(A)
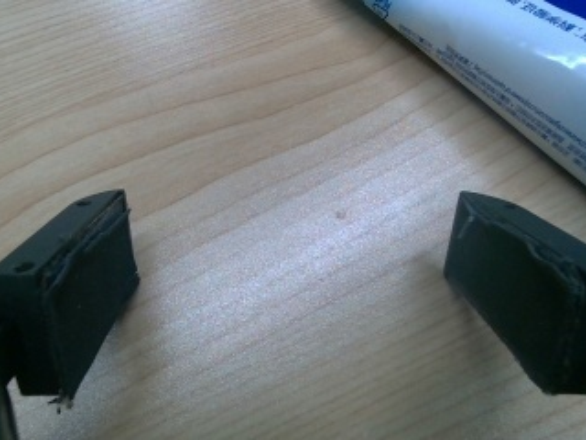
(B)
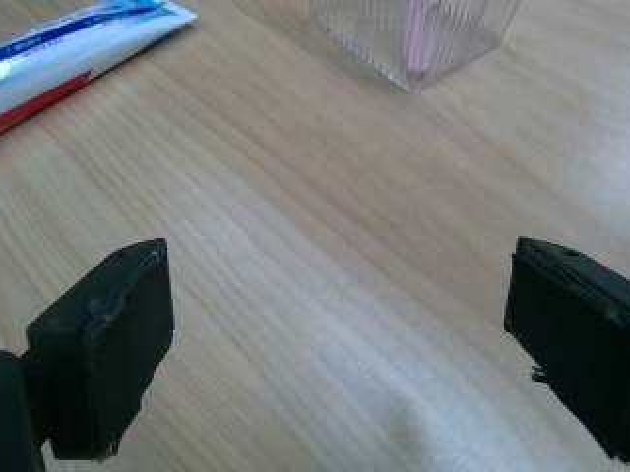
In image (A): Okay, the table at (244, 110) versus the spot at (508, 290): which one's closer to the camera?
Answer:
The spot at (508, 290)
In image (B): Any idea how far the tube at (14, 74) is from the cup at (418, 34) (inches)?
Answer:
8.3 in
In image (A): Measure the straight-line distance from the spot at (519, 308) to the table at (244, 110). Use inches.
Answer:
3.6 in
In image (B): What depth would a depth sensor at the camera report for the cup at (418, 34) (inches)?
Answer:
8.6 in
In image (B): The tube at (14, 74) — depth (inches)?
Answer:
8.6 in
